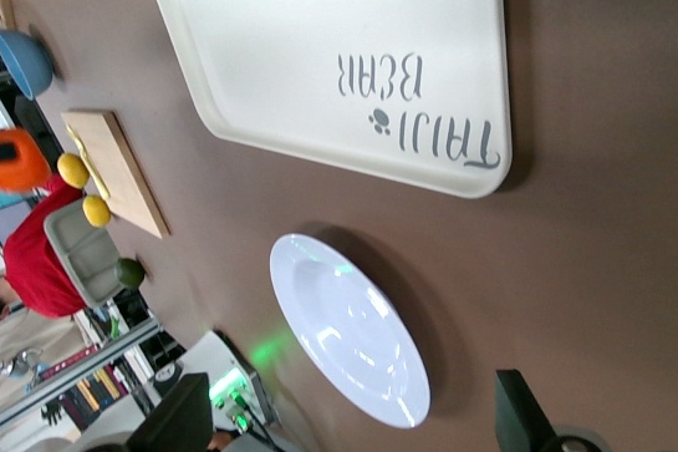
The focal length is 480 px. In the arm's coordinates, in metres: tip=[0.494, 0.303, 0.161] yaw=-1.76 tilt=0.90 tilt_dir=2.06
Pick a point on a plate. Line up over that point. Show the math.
Plate: at (346, 324)
Spot straight below the gripper: (575, 184)
Offset right in the image: about -0.189 m
Offset up in the image: about -0.261 m
Image right, in the arm's axes = (cos(yaw), sin(yaw)) = (cos(-1.76), sin(-1.76)) = (-0.188, -0.982)
Image up, in the arm's axes = (-sin(yaw), cos(yaw)) = (0.982, -0.188)
Move = offset right * image right + offset up * image up = -0.189 * (-0.188, -0.982) + (-0.261) * (0.982, -0.188) = (-0.221, 0.235) m
Target = tip + move = (0.494, 0.303) + (-0.221, 0.235) = (0.273, 0.538) m
Length of the move = sqrt((-0.221)^2 + 0.235^2) = 0.323 m
Lined up before the move (within 0.02 m)? 0.323 >= 0.02, so no
